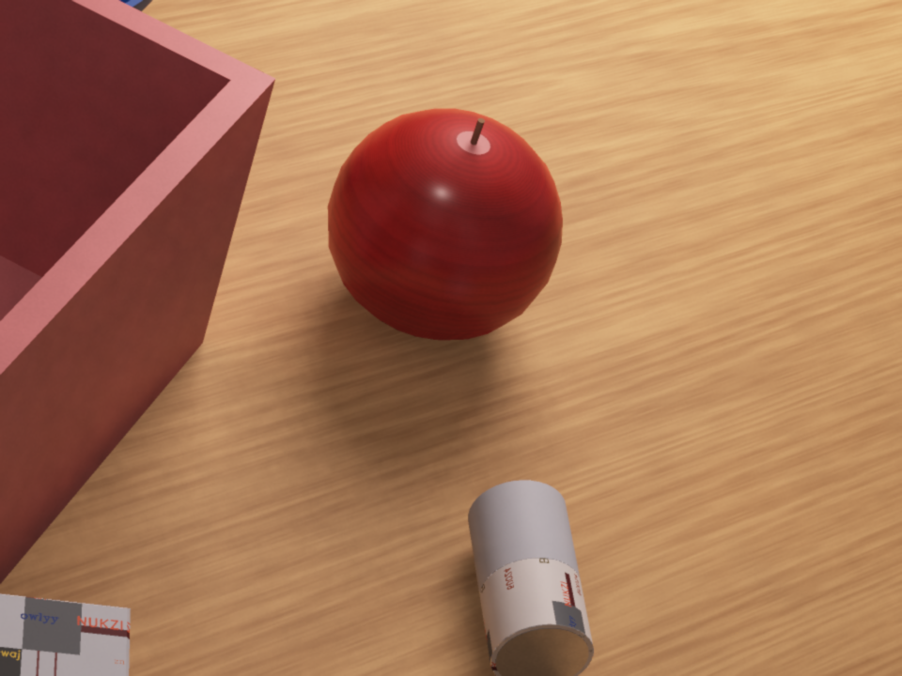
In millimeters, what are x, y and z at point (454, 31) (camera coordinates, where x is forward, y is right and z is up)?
(1052, 1, 128)

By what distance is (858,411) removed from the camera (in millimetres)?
946

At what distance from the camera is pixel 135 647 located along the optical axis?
30.61 inches

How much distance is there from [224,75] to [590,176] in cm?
24.7

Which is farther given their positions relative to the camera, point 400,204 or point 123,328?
point 400,204

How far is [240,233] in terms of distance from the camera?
3.041 feet

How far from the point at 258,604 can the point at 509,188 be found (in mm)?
172

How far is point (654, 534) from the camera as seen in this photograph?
87.2cm

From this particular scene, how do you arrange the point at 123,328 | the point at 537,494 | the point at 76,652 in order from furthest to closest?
1. the point at 537,494
2. the point at 123,328
3. the point at 76,652

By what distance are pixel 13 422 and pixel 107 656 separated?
155mm

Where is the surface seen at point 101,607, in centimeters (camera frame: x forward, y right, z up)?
(58.0, -8.1, -6.2)

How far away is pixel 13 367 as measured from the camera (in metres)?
0.69

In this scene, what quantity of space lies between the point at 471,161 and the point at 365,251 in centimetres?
4.8

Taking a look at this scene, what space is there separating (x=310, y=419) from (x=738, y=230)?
0.23m

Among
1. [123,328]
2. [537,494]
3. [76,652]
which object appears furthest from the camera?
[537,494]

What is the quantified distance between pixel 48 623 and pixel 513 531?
263 mm

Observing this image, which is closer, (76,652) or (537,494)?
(76,652)

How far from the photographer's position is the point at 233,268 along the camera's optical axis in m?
0.91

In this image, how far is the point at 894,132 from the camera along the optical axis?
1.08 meters

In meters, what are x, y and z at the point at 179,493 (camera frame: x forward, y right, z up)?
(0.828, -0.089, -0.051)

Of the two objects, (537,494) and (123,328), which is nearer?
(123,328)

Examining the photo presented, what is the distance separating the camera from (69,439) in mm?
777

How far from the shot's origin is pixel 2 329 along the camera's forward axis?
0.69 metres
